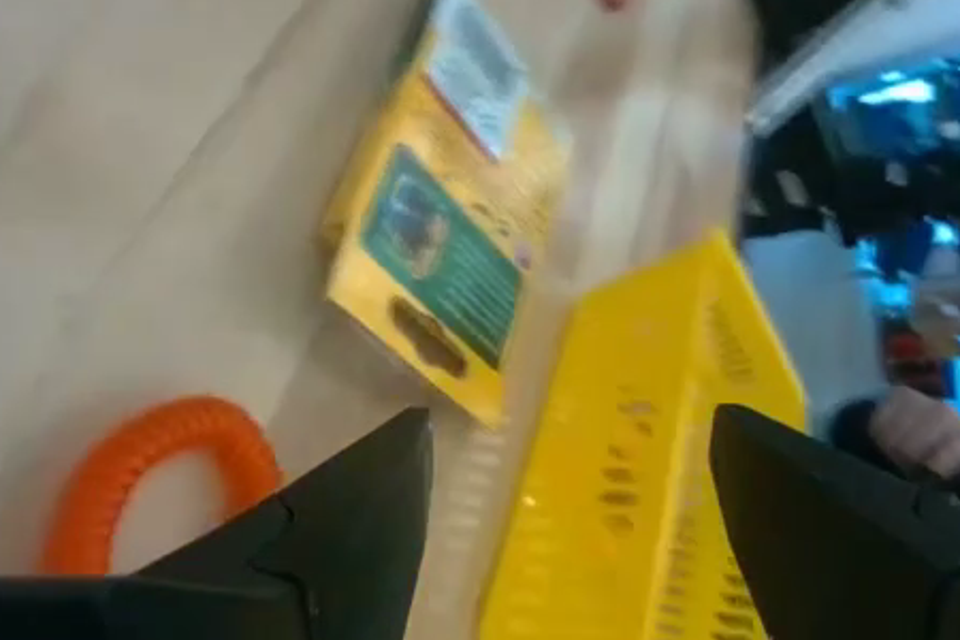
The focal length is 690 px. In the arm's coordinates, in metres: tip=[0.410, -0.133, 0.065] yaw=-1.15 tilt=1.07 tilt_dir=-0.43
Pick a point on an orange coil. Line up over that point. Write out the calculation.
Orange coil: at (199, 423)
Spot straight below the gripper: (290, 457)
Offset right in the image ≈ -0.025 m
Offset up in the image ≈ 0.005 m
Image right, in the arm's axes = (cos(yaw), sin(yaw)) = (cos(-1.15), sin(-1.15)) = (0.408, -0.913)
Image up, in the arm's axes = (-sin(yaw), cos(yaw)) = (0.913, 0.408)
Move = offset right × image right + offset up × image up = -0.025 × (0.408, -0.913) + 0.005 × (0.913, 0.408) = (-0.006, 0.025) m
New position = tip + move = (0.410, -0.133) + (-0.006, 0.025) = (0.404, -0.108) m
Length of the move = √((-0.006)² + 0.025²) = 0.026 m
Lined up to begin with (within 0.02 m)? 0.026 ≥ 0.02, so no
